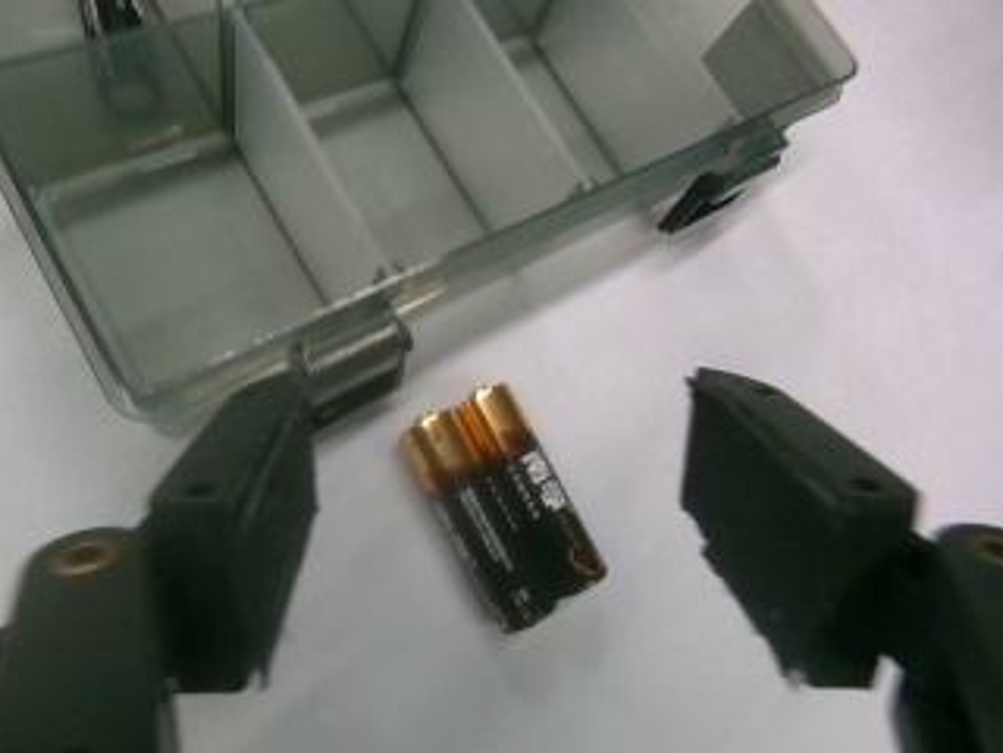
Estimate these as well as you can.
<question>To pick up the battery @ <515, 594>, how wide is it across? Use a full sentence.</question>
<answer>To grasp the battery @ <515, 594>, the gripper must open about 13 mm.</answer>
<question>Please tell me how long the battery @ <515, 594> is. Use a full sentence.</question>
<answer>The overall length of the battery @ <515, 594> works out to 49 mm.</answer>
